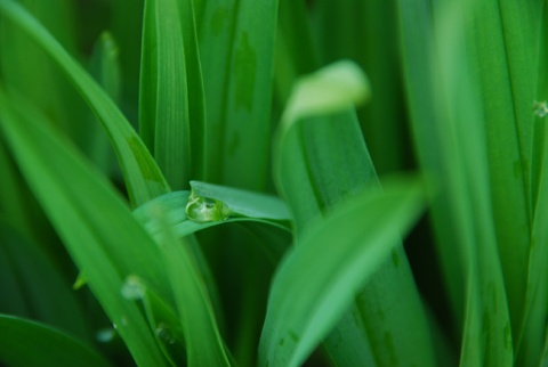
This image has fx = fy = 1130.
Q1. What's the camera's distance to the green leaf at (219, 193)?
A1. 17.4 cm

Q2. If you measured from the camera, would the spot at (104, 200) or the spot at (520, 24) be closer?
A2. the spot at (104, 200)

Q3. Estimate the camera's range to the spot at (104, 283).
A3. 15.9 cm

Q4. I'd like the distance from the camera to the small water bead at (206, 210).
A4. 17.3 cm

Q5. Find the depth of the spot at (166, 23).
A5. 17.5 cm

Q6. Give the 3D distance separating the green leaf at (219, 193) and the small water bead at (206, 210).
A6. 0.3 cm

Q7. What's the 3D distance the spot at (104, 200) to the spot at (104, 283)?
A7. 1.4 cm

